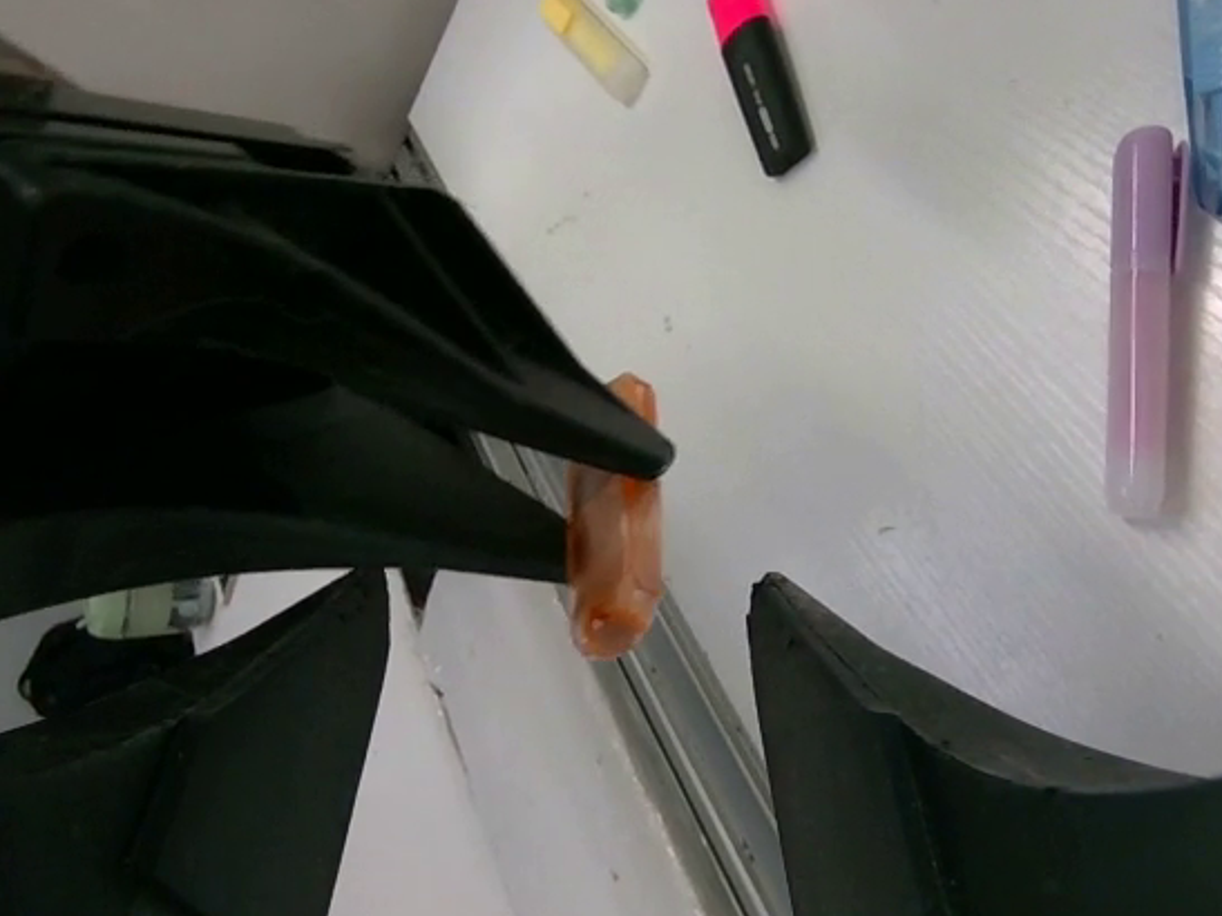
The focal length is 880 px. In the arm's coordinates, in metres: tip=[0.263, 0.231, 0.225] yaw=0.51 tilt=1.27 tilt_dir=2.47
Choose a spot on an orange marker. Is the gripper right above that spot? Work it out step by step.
Orange marker: pixel (613, 510)
Going straight down, the gripper lands at: (629, 593)
Error right in the picture ≈ -0.011 m
Error up in the picture ≈ 0.018 m
Picture right, in the arm's axes = (cos(yaw), sin(yaw)) = (cos(0.51), sin(0.51)) = (0.873, 0.488)
Picture up, in the arm's axes = (-sin(yaw), cos(yaw)) = (-0.488, 0.873)
Move = error right × picture right + error up × picture up = -0.011 × (0.873, 0.488) + 0.018 × (-0.488, 0.873) = (-0.018, 0.010) m
Target = tip + move = (0.263, 0.231) + (-0.018, 0.010) = (0.245, 0.241) m
Length of the move = √((-0.018)² + 0.010²) = 0.021 m
Lined up (within 0.02 m)? 0.021 ≥ 0.02, so no
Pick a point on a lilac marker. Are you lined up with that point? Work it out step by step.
Lilac marker: pixel (1149, 170)
Going straight down, the gripper lands at: (629, 593)
Error right in the picture ≈ 0.042 m
Error up in the picture ≈ 0.131 m
Picture right, in the arm's axes = (cos(yaw), sin(yaw)) = (cos(0.51), sin(0.51)) = (0.873, 0.488)
Picture up, in the arm's axes = (-sin(yaw), cos(yaw)) = (-0.488, 0.873)
Move = error right × picture right + error up × picture up = 0.042 × (0.873, 0.488) + 0.131 × (-0.488, 0.873) = (-0.027, 0.135) m
Target = tip + move = (0.263, 0.231) + (-0.027, 0.135) = (0.236, 0.366) m
Length of the move = √((-0.027)² + 0.135²) = 0.138 m
Lined up (within 0.02 m)? 0.138 ≥ 0.02, so no
